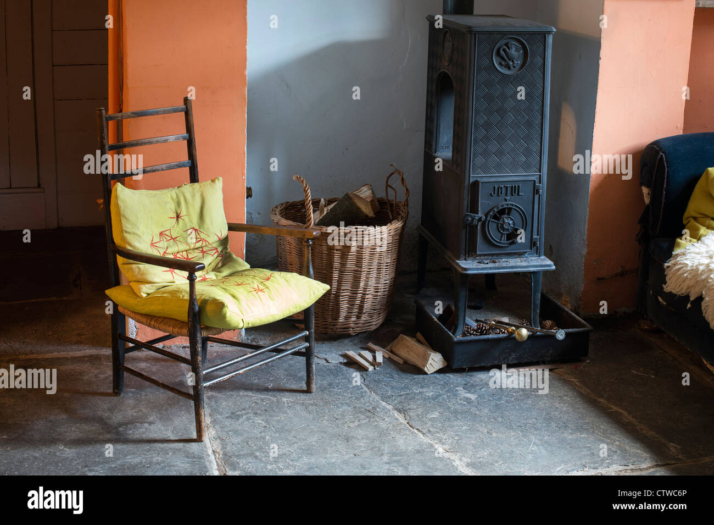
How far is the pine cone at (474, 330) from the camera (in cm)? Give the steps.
Edge pixels: (462, 331), (491, 329)
True span ≈ 13.2 cm
Span in pixels = sqrt((491 - 462)^2 + (331 - 329)^2) = 29 px
Focal length ≈ 770 px
Depth = focal length * true span / span in pixels = 770 * 13.2 / 29 = 350.5 cm
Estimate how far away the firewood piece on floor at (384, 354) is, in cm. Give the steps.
Edge pixels: (367, 343), (403, 363)
True span ≈ 19.3 cm
Span in pixels = sqrt((403 - 367)^2 + (363 - 343)^2) = 41 px
Depth = focal length * true span / span in pixels = 770 * 19.3 / 41 = 362.5 cm
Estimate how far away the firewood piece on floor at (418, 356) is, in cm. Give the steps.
Edge pixels: (394, 340), (442, 368)
True span ≈ 25.1 cm
Span in pixels = sqrt((442 - 394)^2 + (368 - 340)^2) = 56 px
Depth = focal length * true span / span in pixels = 770 * 25.1 / 56 = 345.1 cm
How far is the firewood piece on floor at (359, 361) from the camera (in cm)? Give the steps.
Edge pixels: (345, 351), (373, 370)
True span ≈ 15.3 cm
Span in pixels = sqrt((373 - 345)^2 + (370 - 351)^2) = 34 px
Depth = focal length * true span / span in pixels = 770 * 15.3 / 34 = 346.5 cm
